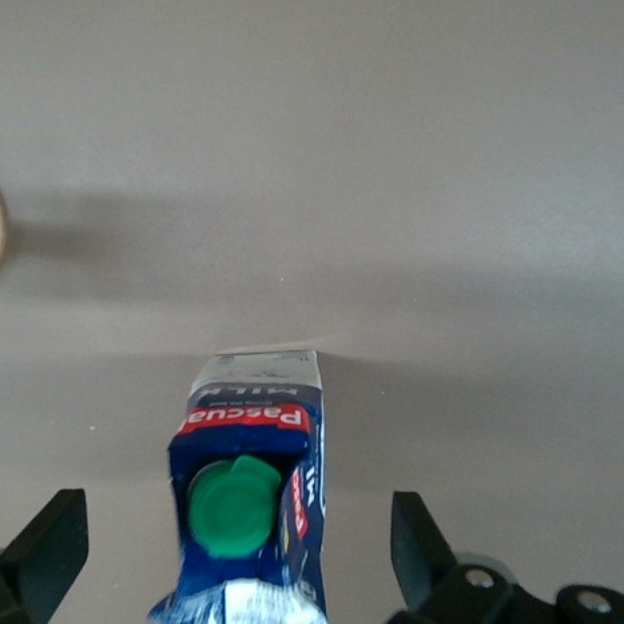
Measured across, the green cap at column 230, row 505 comes to 3.0 centimetres.
Measured from the camera, the green cap at column 230, row 505 is 17.6 centimetres away.
